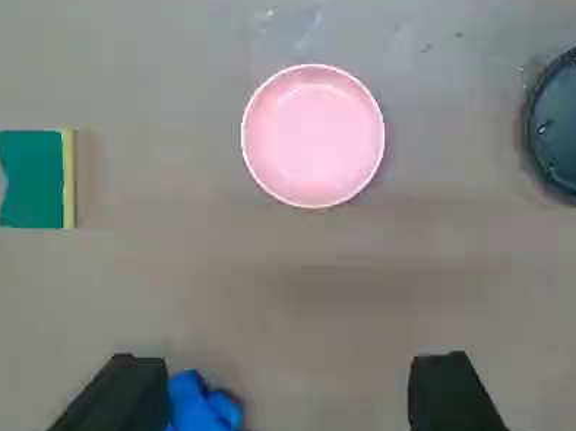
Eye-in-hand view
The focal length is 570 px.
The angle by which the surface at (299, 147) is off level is 4°.
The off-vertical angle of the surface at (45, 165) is 87°.
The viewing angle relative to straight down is 14°.
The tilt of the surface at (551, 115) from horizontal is 1°.
